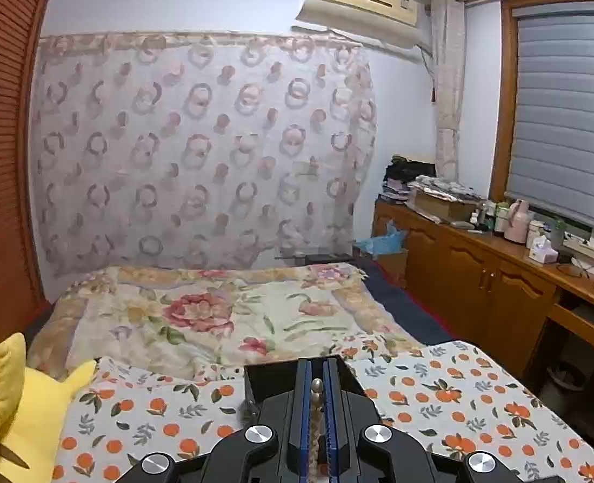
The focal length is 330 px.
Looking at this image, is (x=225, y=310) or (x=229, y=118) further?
(x=229, y=118)

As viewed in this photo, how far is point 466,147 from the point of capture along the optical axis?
2.08 meters

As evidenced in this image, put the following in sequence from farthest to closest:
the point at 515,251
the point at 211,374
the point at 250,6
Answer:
the point at 250,6
the point at 515,251
the point at 211,374

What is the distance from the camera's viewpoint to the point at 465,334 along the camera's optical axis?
1.61 metres

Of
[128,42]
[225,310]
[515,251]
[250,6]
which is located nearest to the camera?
[225,310]

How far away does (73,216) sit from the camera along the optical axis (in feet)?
5.87

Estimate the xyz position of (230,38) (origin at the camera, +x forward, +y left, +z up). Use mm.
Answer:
(1822, 436, 1312)

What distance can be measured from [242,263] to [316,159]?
875 mm

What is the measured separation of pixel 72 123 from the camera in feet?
5.35

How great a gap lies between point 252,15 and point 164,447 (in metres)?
2.31

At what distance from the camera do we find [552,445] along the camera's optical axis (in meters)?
0.29

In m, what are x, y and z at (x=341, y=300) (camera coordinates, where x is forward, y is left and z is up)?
(1.324, -0.181, -0.237)

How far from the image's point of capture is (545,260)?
4.106 ft

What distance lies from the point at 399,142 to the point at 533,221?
122.5 centimetres

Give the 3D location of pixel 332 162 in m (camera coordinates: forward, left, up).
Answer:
(2.257, -0.241, 0.550)

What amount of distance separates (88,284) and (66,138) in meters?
1.14

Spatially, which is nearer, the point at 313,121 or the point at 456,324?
the point at 456,324

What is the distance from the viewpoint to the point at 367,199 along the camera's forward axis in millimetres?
2466

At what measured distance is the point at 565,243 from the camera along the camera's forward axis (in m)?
1.38

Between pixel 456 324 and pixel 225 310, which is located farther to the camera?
pixel 456 324

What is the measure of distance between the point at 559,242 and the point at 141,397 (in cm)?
190.7

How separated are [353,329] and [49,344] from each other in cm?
100.8

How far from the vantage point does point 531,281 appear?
1235 mm
